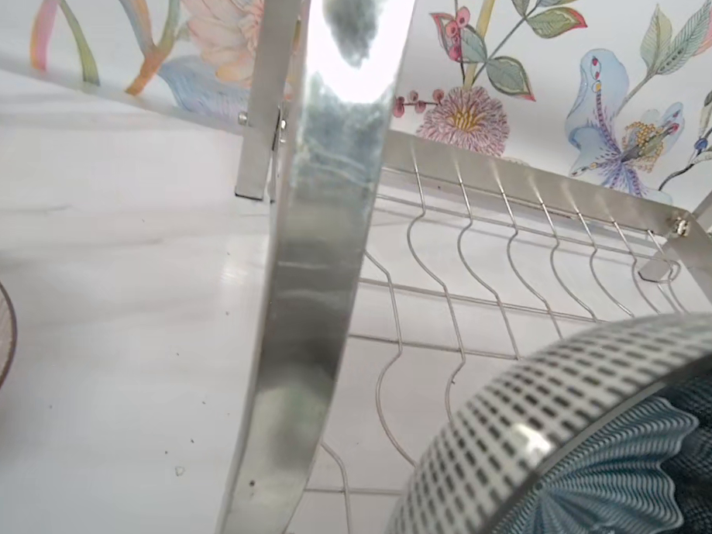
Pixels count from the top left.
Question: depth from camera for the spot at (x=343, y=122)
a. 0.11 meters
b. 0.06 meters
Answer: a.

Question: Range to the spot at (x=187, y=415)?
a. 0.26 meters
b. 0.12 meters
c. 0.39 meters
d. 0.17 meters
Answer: a.

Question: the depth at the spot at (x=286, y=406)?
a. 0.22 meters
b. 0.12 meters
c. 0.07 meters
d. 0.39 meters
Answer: b.

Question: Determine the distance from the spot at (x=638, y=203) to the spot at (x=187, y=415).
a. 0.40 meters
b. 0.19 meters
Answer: a.

